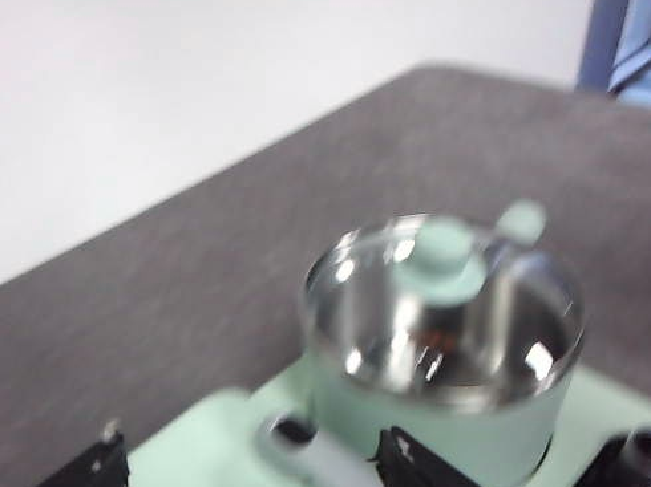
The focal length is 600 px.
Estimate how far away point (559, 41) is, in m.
1.35
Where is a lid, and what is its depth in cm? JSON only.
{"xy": [432, 283], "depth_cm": 33.6}
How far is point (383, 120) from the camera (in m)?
0.89
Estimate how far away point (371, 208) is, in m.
0.71
